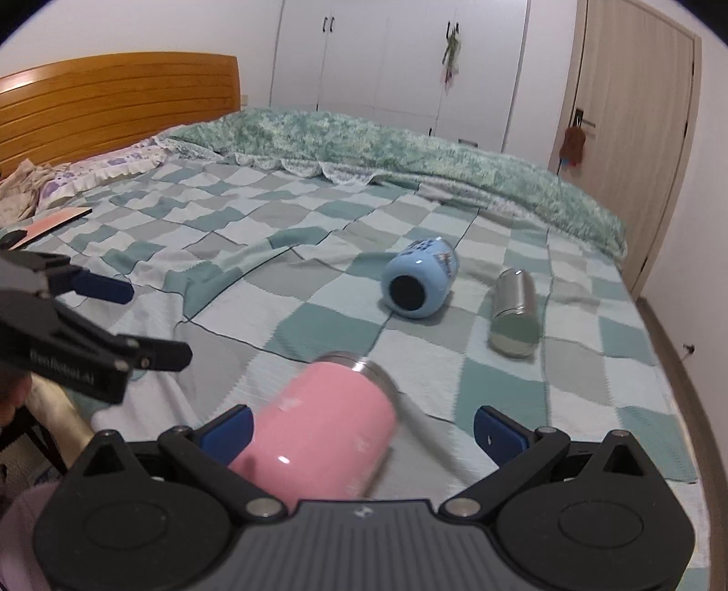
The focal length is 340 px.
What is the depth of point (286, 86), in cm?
195.0
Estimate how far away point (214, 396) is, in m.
0.27
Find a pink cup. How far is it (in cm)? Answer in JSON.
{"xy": [319, 442], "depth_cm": 17.4}
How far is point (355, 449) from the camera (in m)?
0.18
